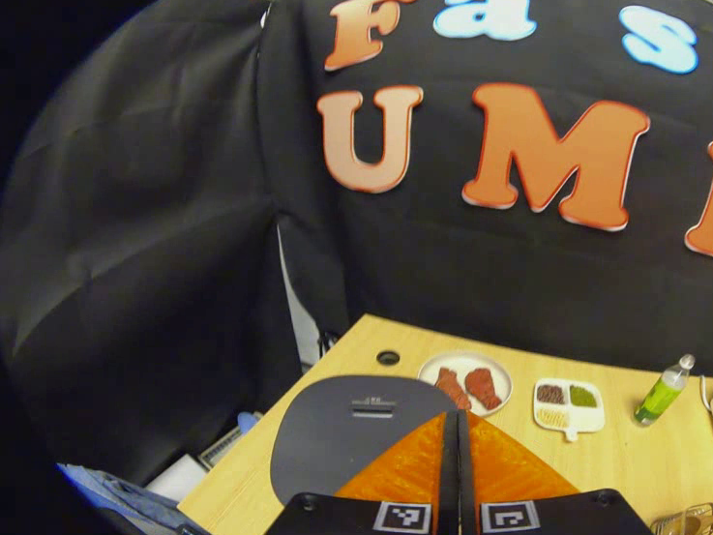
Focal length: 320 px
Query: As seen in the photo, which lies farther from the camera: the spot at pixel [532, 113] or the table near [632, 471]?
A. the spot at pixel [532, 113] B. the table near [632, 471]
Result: A
